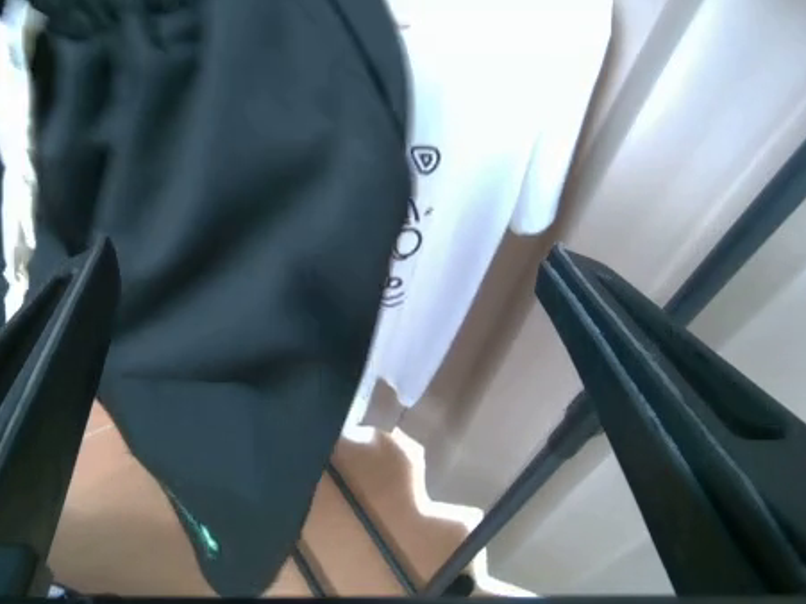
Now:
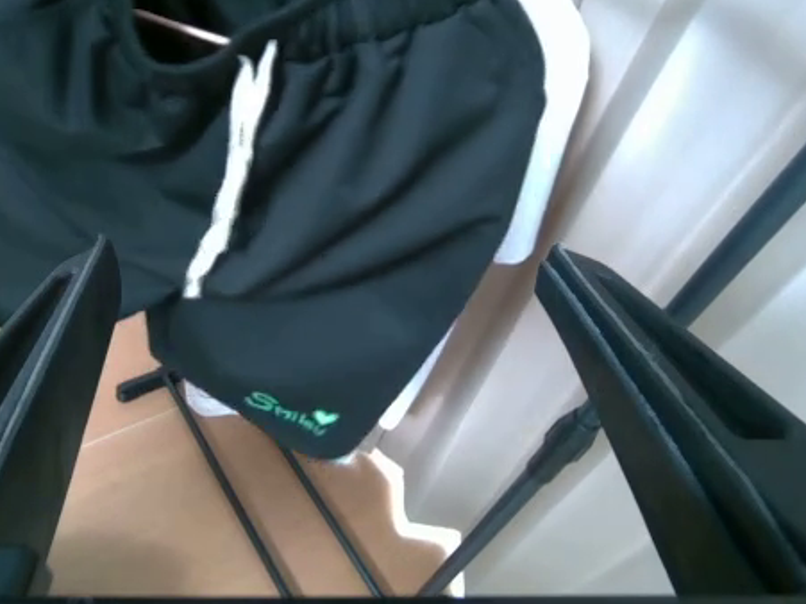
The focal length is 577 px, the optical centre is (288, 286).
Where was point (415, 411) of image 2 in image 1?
[434, 392]
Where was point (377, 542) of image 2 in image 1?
[399, 521]
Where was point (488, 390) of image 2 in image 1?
[509, 366]
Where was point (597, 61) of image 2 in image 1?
[621, 19]
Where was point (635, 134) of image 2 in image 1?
[662, 94]
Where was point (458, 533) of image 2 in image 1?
[480, 511]
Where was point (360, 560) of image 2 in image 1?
[381, 538]
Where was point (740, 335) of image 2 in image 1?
[775, 302]
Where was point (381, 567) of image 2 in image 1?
[402, 545]
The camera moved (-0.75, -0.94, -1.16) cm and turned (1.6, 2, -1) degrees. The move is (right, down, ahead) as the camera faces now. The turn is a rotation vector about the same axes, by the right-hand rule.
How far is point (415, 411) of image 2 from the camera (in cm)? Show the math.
Match in image 1: (434, 392)
Lens distortion: small
Without the rotation = (434, 392) rotated by (-1.6, -2, 1) degrees = (411, 410)
Disparity in x = 411 - 415 = -4 px, too small to triangulate
Estimated depth ≈ 115.1 cm
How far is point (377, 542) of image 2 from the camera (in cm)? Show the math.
Match in image 1: (399, 521)
Lens distortion: small
Without the rotation = (399, 521) rotated by (-1.6, -2, 1) degrees = (375, 540)
Disparity in x = 375 - 377 = -2 px, too small to triangulate
Estimated depth ≈ 124.0 cm
